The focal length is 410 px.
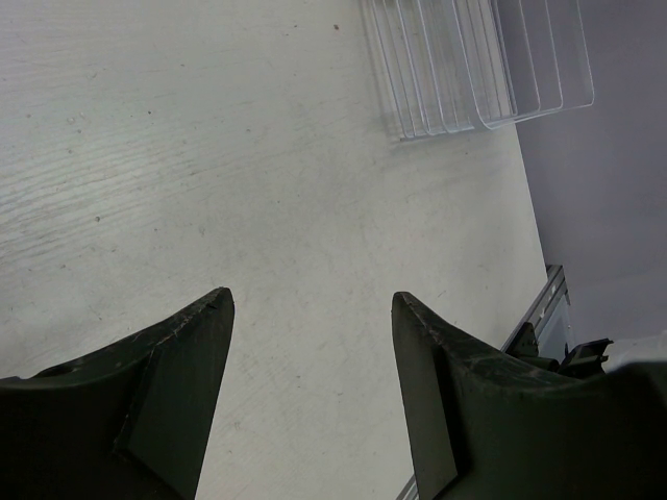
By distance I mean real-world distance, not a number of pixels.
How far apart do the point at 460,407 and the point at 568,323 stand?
0.910m

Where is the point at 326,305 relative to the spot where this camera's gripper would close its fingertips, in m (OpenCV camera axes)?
(0.006, 0.031, 0.232)

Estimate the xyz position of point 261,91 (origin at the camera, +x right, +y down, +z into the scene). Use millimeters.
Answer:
(-54, -136, 339)

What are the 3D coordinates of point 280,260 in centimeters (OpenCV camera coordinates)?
(-3.8, 0.6, 34.7)

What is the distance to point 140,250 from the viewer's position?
0.882 ft

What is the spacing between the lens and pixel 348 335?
1.312 ft

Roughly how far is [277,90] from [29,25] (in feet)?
0.574

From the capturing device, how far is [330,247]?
0.388m

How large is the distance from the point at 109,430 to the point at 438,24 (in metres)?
0.602

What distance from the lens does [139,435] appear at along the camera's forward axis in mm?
78

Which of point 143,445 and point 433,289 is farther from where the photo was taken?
point 433,289

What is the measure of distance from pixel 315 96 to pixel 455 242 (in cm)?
27.9

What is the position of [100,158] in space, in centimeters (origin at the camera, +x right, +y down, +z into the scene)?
(-14.1, -6.0, 25.4)

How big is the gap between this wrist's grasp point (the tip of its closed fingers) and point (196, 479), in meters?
0.066

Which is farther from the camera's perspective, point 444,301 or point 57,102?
point 444,301

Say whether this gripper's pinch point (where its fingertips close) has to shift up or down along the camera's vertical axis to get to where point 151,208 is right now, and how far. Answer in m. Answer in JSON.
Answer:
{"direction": "up", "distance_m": 0.047}

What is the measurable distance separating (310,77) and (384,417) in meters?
0.349

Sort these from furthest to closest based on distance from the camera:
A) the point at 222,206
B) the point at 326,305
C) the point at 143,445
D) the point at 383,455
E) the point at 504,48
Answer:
1. the point at 504,48
2. the point at 383,455
3. the point at 326,305
4. the point at 222,206
5. the point at 143,445

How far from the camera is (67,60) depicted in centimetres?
24.3

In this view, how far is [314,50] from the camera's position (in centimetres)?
38.2

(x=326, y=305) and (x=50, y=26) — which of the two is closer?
(x=50, y=26)

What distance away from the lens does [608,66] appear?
0.619m

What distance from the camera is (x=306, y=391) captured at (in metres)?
0.362

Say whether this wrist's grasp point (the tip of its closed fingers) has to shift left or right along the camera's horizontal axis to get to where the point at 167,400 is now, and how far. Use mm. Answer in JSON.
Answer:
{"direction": "left", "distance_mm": 30}

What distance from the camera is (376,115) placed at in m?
0.441

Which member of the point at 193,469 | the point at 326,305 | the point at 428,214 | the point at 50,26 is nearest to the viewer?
the point at 193,469

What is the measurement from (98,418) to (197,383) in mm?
48
